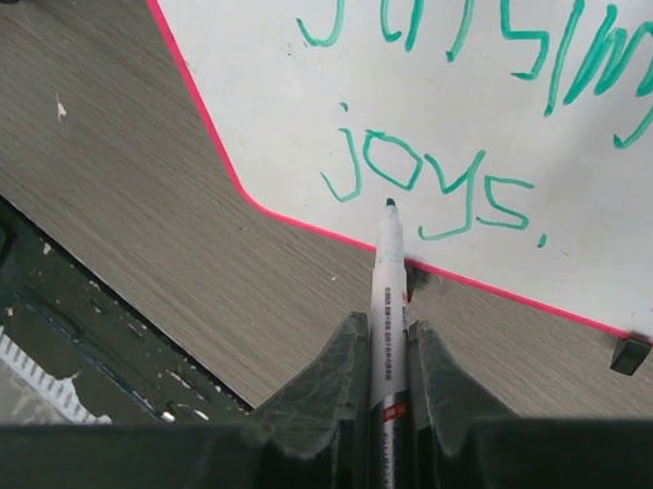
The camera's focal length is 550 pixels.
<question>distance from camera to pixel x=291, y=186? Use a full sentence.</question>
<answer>Seen from the camera, pixel x=291, y=186 lies at a depth of 33.9cm.</answer>
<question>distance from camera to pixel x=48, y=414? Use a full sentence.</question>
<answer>Seen from the camera, pixel x=48, y=414 lies at a depth of 52.2cm.</answer>
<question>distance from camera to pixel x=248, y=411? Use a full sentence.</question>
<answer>Seen from the camera, pixel x=248, y=411 lies at a depth of 43.7cm.</answer>
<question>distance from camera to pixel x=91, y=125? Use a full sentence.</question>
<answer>Seen from the camera, pixel x=91, y=125 lies at a depth of 46.6cm.</answer>
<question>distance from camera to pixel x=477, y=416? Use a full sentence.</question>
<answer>Seen from the camera, pixel x=477, y=416 lies at a depth of 7.9cm.</answer>
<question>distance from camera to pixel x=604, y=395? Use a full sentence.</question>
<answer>Seen from the camera, pixel x=604, y=395 lies at a depth of 32.3cm.</answer>
